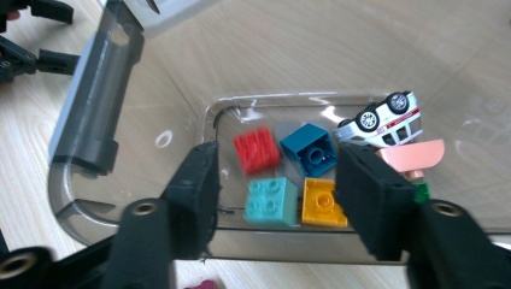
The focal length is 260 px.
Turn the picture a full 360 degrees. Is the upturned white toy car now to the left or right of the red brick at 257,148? Right.
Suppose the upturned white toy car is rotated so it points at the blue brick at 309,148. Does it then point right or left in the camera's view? Left.
